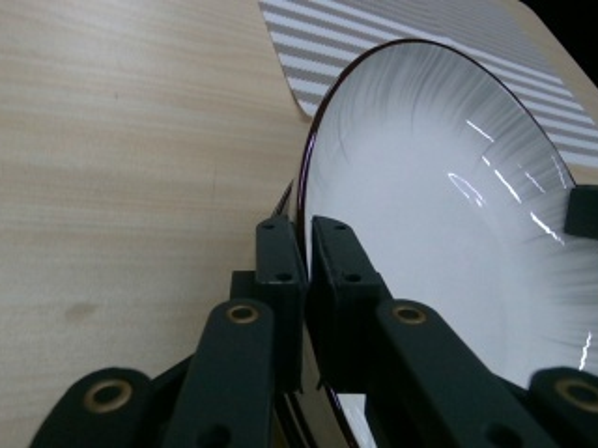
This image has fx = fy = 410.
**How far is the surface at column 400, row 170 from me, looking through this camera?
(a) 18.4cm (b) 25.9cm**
(a) 18.4cm

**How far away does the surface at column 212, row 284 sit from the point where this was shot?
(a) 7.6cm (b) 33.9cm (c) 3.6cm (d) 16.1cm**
(d) 16.1cm

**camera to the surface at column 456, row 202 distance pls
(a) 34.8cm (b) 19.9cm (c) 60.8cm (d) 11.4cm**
(b) 19.9cm

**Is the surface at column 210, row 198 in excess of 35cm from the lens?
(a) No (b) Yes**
(a) No

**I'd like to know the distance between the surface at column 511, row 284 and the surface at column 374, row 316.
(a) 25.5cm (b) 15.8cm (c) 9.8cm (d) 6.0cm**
(b) 15.8cm

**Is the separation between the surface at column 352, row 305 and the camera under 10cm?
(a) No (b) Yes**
(b) Yes

